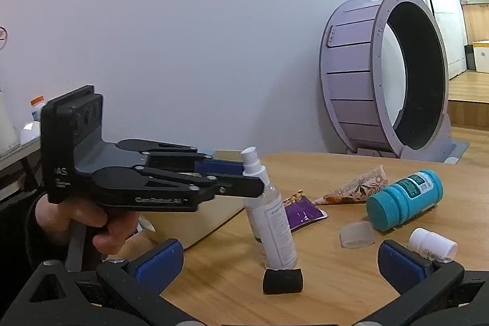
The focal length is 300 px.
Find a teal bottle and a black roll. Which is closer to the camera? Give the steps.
Teal bottle: at (406, 198), depth ≈ 31.3 cm
Black roll: at (283, 281), depth ≈ 28.2 cm
Comparison: 28.2 < 31.3
Closer to the camera: black roll
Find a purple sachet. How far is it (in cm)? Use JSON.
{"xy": [304, 215], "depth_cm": 38.6}
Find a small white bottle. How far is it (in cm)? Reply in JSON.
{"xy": [433, 243], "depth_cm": 25.4}
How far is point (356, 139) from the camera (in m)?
1.299
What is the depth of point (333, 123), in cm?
129.3
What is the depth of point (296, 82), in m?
1.288
